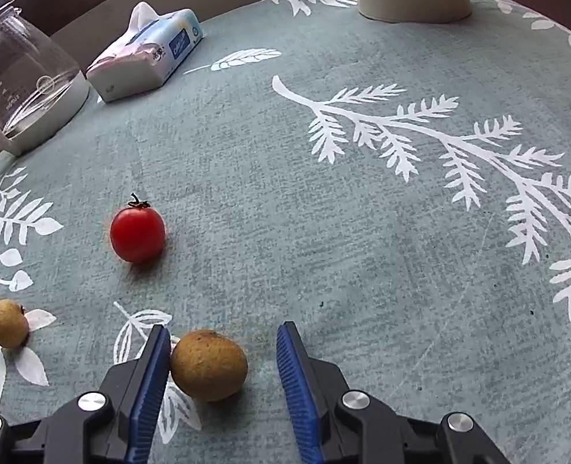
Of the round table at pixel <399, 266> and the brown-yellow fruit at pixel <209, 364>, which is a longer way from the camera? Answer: The round table
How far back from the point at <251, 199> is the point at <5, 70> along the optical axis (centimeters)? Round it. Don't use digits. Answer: Fourteen centimetres
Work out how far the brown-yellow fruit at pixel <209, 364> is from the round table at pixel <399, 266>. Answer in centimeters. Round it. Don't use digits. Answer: Eight centimetres
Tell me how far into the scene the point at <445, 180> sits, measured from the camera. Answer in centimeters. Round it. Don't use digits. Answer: Fifteen centimetres
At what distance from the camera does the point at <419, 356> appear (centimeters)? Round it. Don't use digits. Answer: Eleven centimetres
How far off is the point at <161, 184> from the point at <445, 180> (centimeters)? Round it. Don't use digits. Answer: Sixteen centimetres
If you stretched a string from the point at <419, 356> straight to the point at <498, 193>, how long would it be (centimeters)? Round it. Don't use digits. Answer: Eight centimetres
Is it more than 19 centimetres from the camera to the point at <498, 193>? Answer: No
